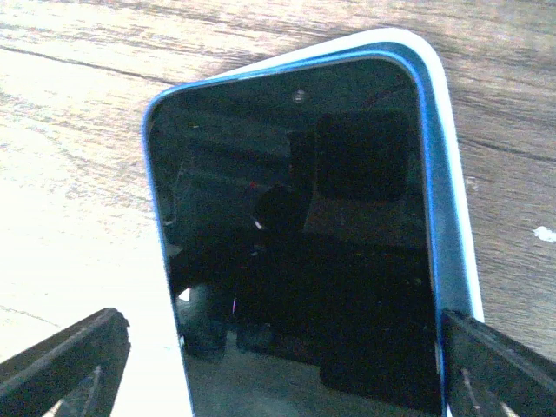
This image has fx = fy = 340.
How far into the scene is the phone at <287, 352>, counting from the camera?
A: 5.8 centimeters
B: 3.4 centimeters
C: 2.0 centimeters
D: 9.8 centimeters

D

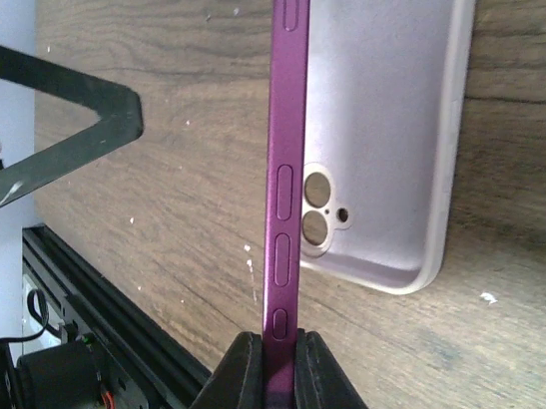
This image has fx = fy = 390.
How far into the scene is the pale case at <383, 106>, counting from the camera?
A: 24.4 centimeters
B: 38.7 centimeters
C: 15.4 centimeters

C

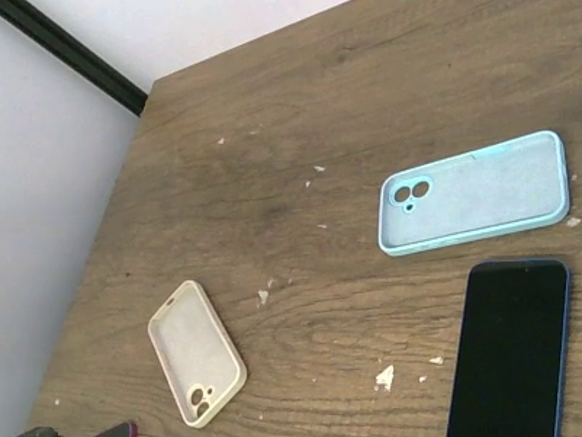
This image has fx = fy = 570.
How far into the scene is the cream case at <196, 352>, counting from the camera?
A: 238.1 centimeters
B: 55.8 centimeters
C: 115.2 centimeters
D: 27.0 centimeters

B

